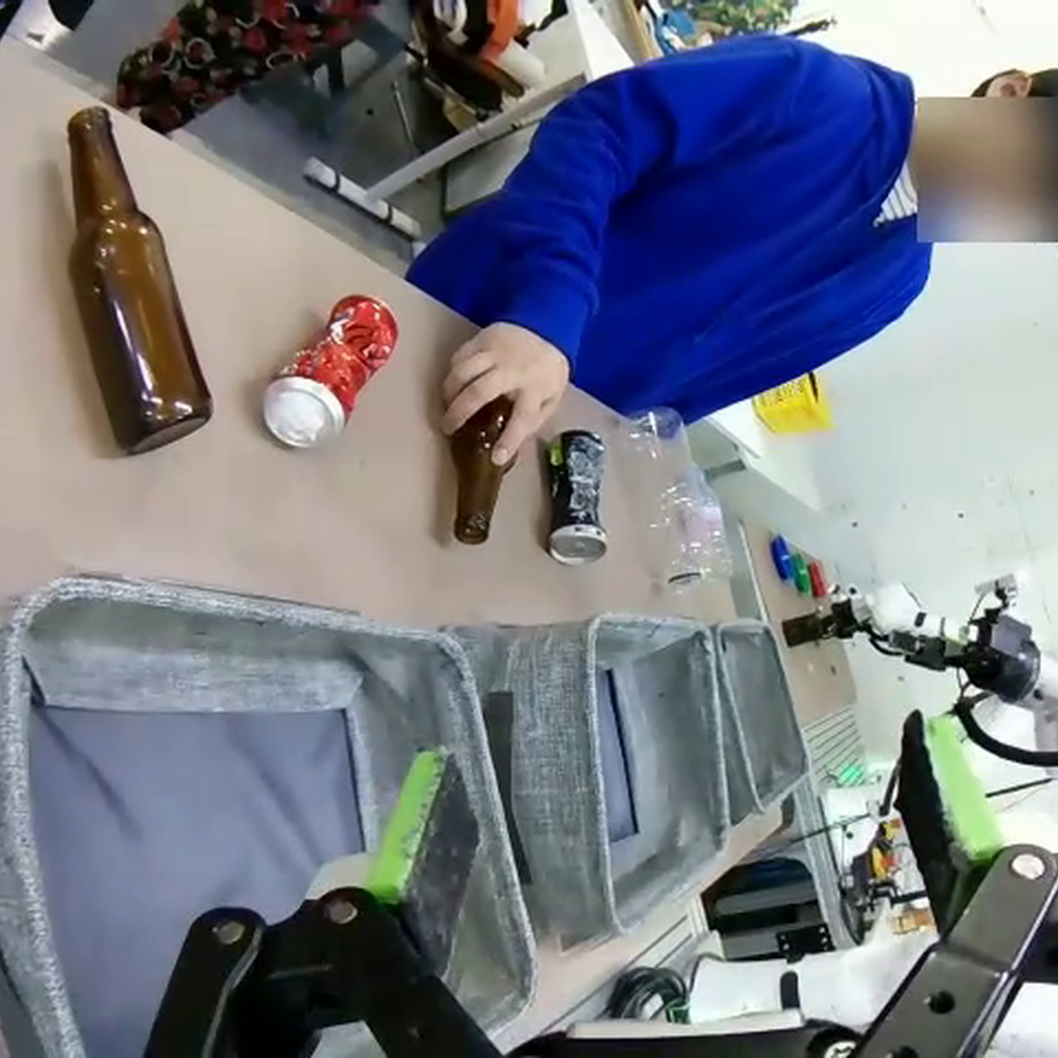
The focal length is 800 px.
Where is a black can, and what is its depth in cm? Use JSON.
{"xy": [574, 452], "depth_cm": 77.1}
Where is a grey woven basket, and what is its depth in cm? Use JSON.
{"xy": [589, 887], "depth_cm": 47.4}
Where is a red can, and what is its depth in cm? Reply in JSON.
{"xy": [309, 397], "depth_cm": 42.9}
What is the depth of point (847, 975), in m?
0.901
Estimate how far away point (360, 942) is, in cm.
8.7
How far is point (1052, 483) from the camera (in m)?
3.064
